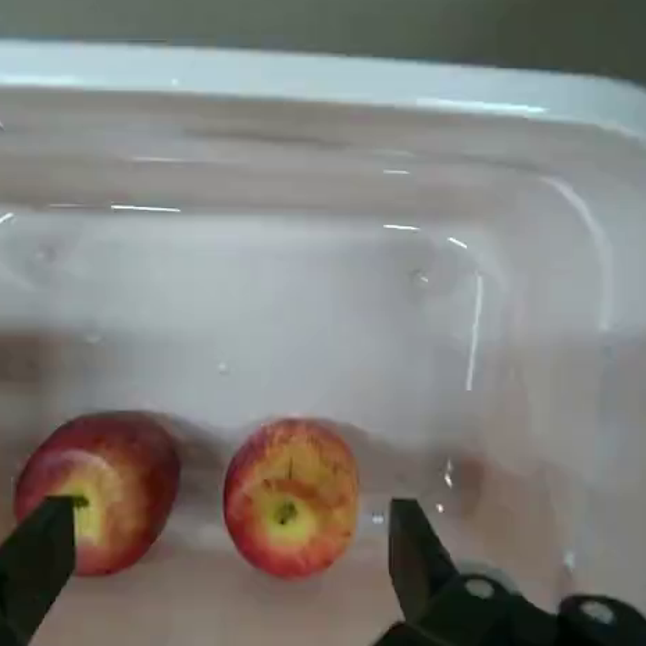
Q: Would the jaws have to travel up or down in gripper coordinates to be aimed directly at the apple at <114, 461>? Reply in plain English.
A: To aim directly at the apple at <114, 461>, the end effector must shift, in its own frame, down.
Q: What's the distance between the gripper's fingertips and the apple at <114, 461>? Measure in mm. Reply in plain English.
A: From the end effector fingertips to the apple at <114, 461> it is 108 millimetres.
